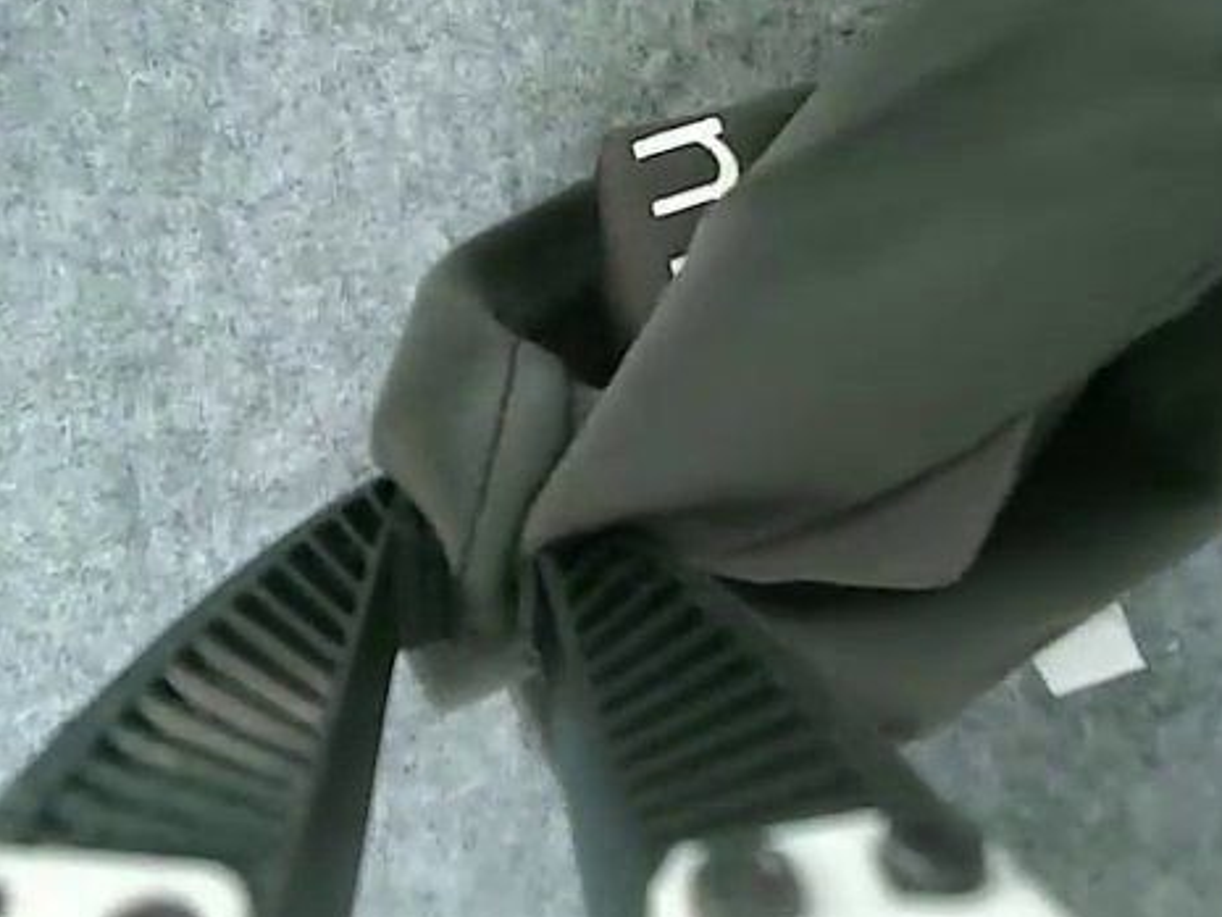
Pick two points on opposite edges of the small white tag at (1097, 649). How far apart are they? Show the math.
Physical size: about 1.7 cm
Endpoints: (1041, 674), (1131, 636)
Apparent size = sqrt((1131 - 1041)^2 + (674 - 636)^2) = 98 px
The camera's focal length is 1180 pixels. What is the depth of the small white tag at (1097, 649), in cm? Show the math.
Depth = focal length * physical size / apparent size = 1180 * 1.7 / 98 = 20.5 cm
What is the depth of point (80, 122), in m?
0.21
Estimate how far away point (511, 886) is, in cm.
21.8
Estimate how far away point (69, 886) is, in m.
0.07
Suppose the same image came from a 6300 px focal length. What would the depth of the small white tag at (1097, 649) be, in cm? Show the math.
Depth = focal length * physical size / apparent size = 6300 * 1.7 / 98 = 109.3 cm
